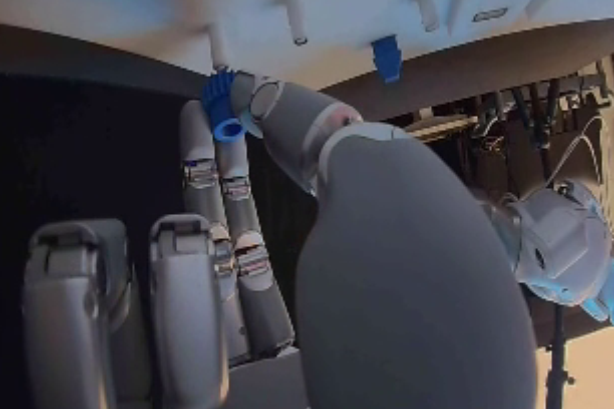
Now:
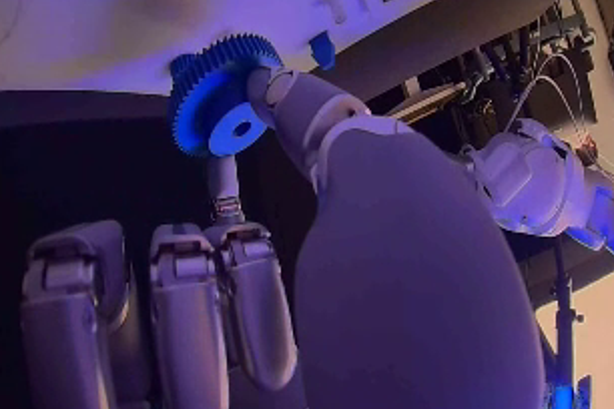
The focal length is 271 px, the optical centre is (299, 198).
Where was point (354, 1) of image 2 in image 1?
[447, 8]
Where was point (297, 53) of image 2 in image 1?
[355, 53]
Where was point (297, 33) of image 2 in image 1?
[366, 29]
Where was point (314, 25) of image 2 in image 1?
[385, 24]
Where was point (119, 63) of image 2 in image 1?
[129, 4]
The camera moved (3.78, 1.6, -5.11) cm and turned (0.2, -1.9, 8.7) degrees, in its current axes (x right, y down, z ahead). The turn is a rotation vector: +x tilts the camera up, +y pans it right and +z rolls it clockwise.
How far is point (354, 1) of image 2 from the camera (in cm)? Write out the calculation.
Same point in image 1: (447, 8)
Lens distortion: too large to triangulate
Estimated depth: about 19.5 cm
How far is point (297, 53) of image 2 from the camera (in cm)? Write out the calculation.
Same point in image 1: (355, 53)
Lens distortion: too large to triangulate
Estimated depth: about 25.3 cm
